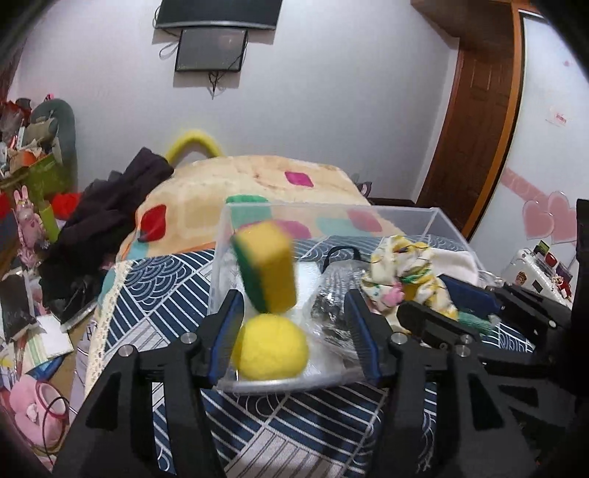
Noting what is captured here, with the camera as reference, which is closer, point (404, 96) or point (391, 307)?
point (391, 307)

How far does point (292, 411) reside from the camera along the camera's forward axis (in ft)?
0.450

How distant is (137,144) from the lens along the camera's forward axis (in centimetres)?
110.7

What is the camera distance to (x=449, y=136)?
1641 millimetres

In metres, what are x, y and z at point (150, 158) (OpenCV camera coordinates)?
(-0.499, -0.273, 0.633)

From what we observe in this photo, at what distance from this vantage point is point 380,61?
1.247 m

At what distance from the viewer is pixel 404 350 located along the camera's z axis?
6.8cm

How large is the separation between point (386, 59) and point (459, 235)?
71.20 inches

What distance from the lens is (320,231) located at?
0.239m

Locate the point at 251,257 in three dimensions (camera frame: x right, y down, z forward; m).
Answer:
(-0.024, 0.011, 0.126)

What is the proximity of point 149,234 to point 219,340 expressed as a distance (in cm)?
46.8

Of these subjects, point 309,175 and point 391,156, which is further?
point 391,156

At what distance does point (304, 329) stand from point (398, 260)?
83mm

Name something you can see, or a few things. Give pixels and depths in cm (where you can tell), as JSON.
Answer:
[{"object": "clear plastic bin", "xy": [398, 211]}, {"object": "yellow sponge", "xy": [266, 268], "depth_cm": 13.0}, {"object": "blue-and-white patterned cover", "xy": [154, 290], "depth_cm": 19.8}, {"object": "yellow ball", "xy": [270, 348], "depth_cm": 11.7}]

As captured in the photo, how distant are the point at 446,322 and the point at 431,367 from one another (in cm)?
4.3

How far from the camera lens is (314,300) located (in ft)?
0.527

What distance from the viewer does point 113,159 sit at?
3.530ft

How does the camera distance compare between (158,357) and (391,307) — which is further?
(391,307)
